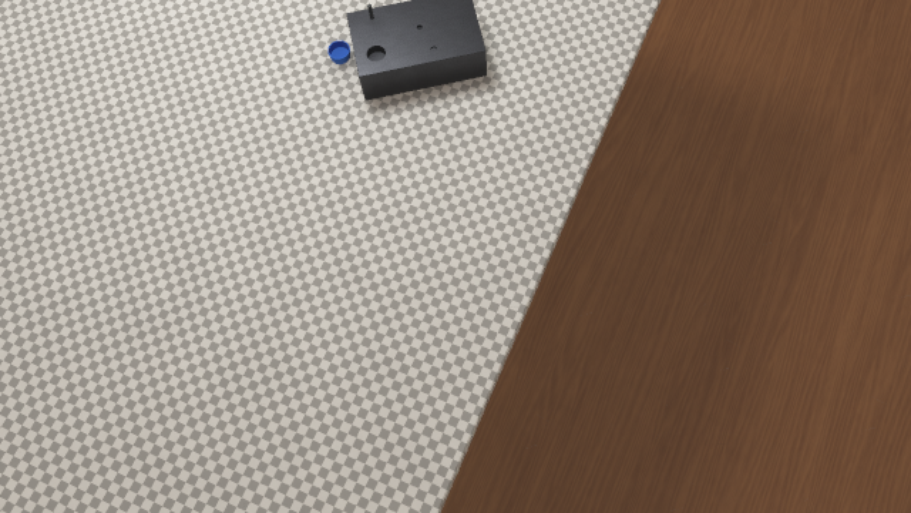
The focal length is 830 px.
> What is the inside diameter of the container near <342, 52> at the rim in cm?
2.8 cm
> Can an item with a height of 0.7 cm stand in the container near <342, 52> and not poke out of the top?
Yep
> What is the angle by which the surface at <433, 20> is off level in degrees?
0°
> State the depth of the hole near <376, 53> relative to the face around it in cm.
1.4 cm
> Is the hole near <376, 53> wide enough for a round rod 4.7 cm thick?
Nope
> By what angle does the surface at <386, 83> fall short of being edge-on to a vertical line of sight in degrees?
0°
